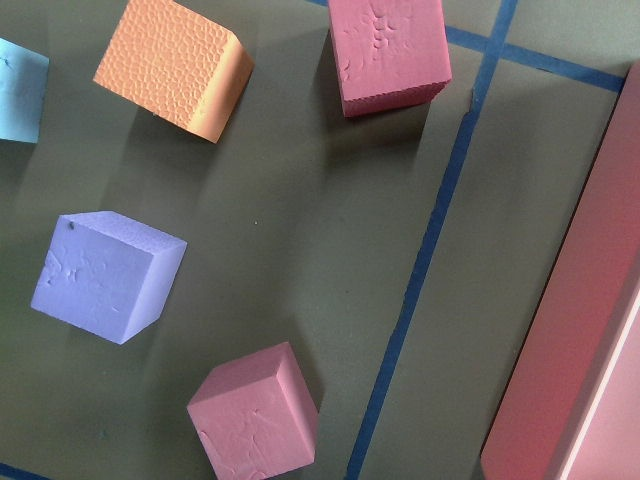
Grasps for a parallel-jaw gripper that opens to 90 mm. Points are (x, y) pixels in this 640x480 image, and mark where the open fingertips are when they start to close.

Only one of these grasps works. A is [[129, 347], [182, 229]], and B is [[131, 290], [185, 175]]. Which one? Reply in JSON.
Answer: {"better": "A", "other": "finger_hits_object"}

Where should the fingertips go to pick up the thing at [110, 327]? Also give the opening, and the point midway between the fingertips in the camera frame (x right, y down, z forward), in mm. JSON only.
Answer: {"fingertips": [[128, 208], [133, 341]], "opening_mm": 88, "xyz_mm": [-124, 25, 302]}

